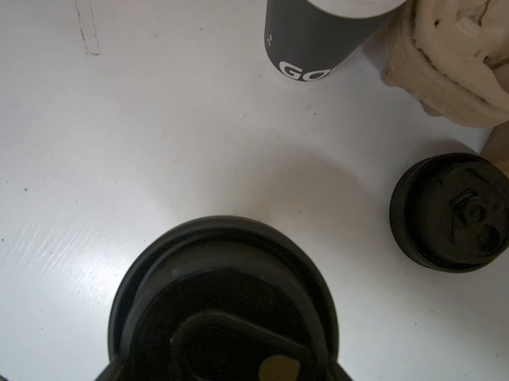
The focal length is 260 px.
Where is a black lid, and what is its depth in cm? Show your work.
Location: (455, 209)
Edge pixels: (454, 153), (454, 271)
Size in the image = 271 - 153 = 118 px
Actual size: about 8.7 cm
Distance from the camera = focal length * actual size / size in the image = 260 * 8.7 / 118 = 19.2 cm
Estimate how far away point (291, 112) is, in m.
0.22
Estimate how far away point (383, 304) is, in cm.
22.0
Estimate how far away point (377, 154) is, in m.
0.22
